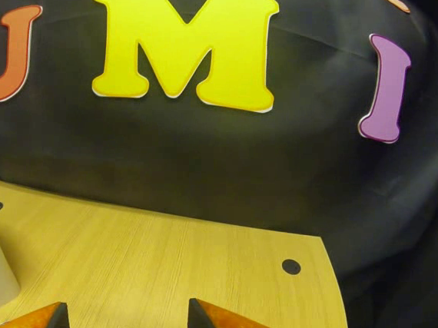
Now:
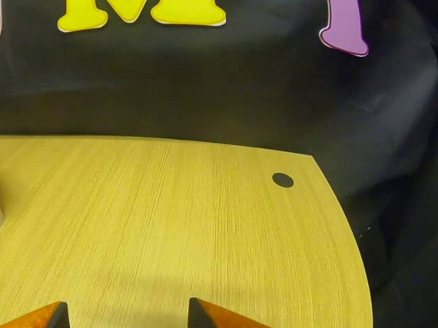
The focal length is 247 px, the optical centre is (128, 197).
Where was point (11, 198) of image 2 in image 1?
[26, 268]
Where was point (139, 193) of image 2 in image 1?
[157, 278]
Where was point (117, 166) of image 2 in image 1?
[135, 244]
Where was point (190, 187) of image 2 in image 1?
[205, 274]
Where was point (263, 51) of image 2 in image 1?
[299, 142]
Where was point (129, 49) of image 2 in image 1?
[164, 124]
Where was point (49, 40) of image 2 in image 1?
[79, 97]
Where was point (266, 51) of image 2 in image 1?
[302, 141]
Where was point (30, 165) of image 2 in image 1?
[45, 229]
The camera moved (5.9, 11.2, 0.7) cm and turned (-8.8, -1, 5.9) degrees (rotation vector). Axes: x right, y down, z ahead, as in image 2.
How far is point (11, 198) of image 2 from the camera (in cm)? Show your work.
Same point in image 1: (26, 268)
Lens distortion: too large to triangulate
Estimated depth ≈ 49.5 cm
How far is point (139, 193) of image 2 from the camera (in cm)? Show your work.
Same point in image 1: (157, 278)
Lens distortion: too large to triangulate
Estimated depth ≈ 48.1 cm
